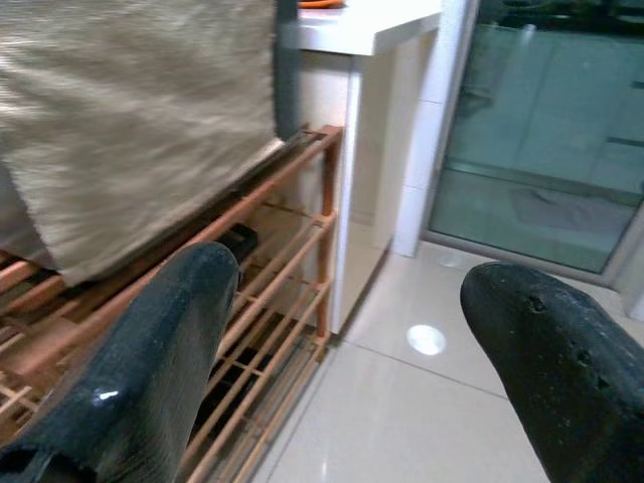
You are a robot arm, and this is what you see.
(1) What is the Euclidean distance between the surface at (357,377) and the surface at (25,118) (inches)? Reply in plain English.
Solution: The surface at (25,118) lies at a distance from the surface at (357,377) of about 32.9 in.
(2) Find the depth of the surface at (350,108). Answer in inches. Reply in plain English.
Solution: In camera coordinates, the surface at (350,108) has a depth of 27.4 in.
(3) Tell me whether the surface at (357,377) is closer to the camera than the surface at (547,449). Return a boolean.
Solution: False
